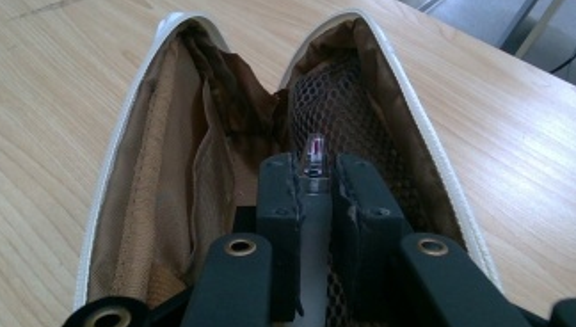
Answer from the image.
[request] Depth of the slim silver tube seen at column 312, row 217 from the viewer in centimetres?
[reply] Approx. 9.4 centimeters.
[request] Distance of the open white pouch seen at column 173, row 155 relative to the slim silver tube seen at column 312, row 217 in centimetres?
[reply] Approx. 5.9 centimeters.
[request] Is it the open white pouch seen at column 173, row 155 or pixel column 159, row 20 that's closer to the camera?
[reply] The open white pouch seen at column 173, row 155.
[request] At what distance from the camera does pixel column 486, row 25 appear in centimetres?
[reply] Approx. 165.2 centimeters.
